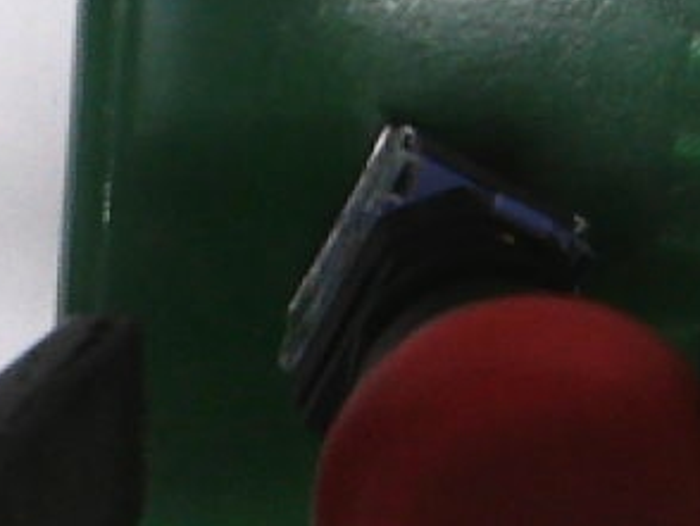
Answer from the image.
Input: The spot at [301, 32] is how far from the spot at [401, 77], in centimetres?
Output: 1.6 cm
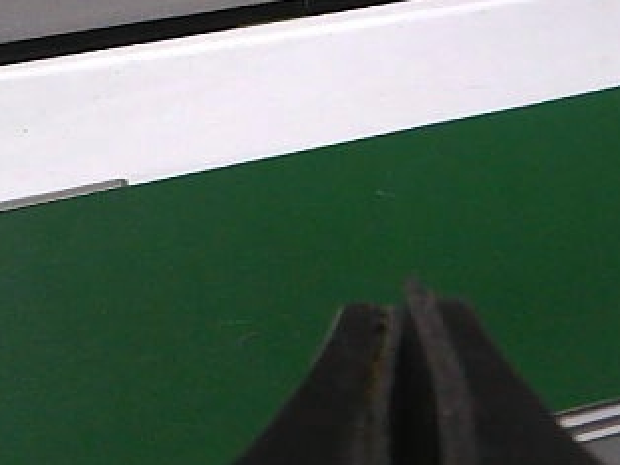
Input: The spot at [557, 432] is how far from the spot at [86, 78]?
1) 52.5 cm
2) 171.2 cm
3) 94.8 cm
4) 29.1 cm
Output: 1
